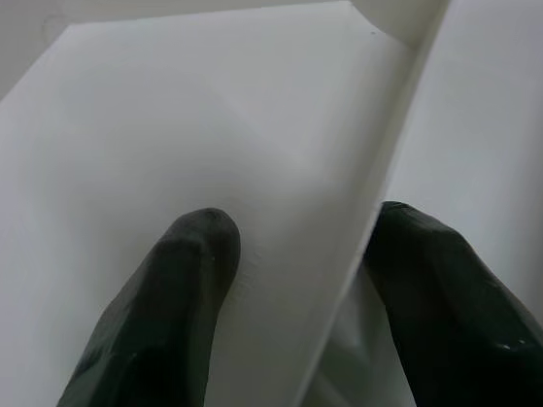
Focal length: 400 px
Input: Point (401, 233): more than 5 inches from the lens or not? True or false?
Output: false
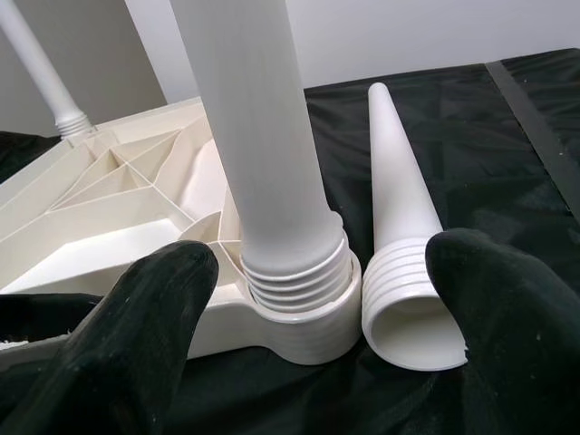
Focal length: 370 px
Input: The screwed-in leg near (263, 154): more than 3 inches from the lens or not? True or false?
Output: true
